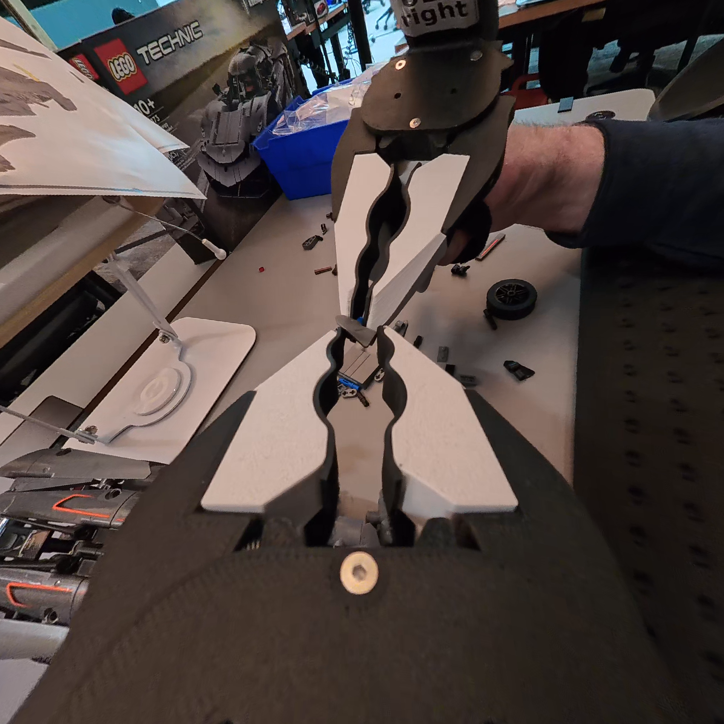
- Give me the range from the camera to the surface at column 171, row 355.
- approx. 39.0 cm
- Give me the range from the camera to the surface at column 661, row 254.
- approx. 24.2 cm
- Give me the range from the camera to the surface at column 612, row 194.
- approx. 21.5 cm
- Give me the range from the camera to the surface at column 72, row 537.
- approx. 18.5 cm
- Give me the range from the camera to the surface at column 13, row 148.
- approx. 19.8 cm
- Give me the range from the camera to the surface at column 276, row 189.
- approx. 59.0 cm
